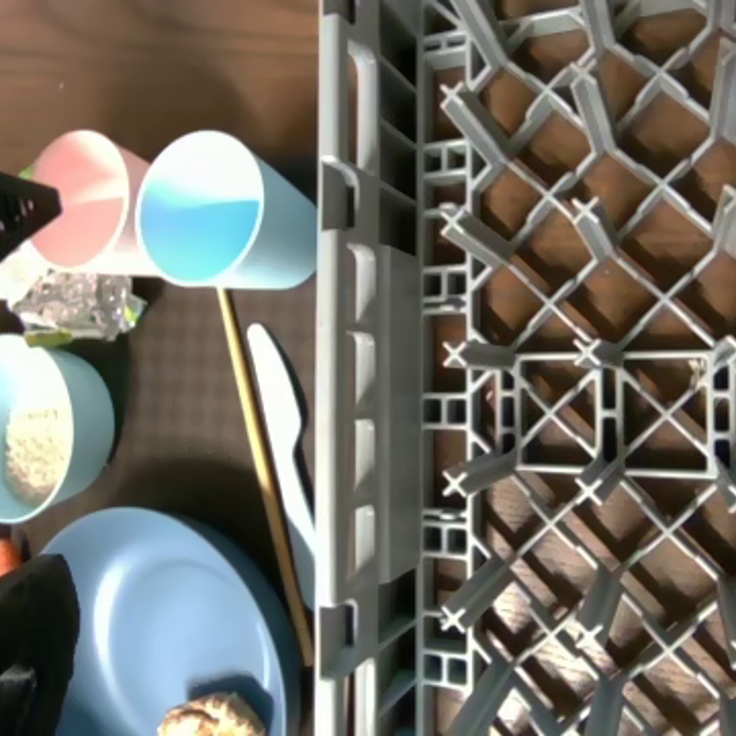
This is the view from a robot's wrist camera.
Q1. In a 180-degree rotated copy of this photo, is the gripper to the left of the light blue cup at (x=11, y=371)?
A) no
B) yes
A1. B

Q2. Trimming the picture strip by strip from its bottom, does the light blue cup at (x=11, y=371) survive longer than the pink cup at (x=88, y=166)?
A) no
B) yes
A2. A

